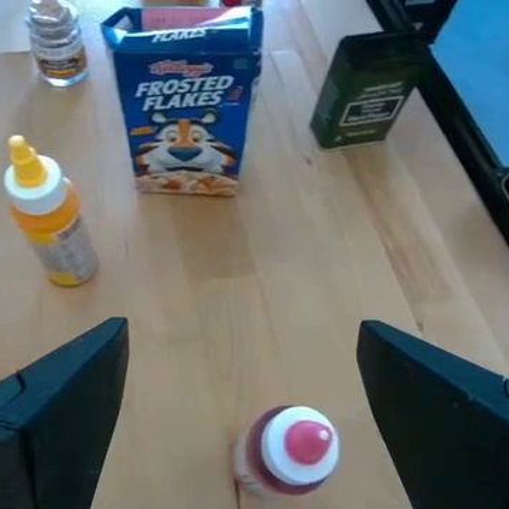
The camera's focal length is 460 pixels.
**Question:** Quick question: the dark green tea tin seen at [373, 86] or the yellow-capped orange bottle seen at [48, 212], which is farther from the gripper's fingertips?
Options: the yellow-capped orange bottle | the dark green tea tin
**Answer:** the dark green tea tin

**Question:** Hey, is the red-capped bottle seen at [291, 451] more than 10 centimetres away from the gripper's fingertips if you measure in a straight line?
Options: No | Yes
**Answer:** No

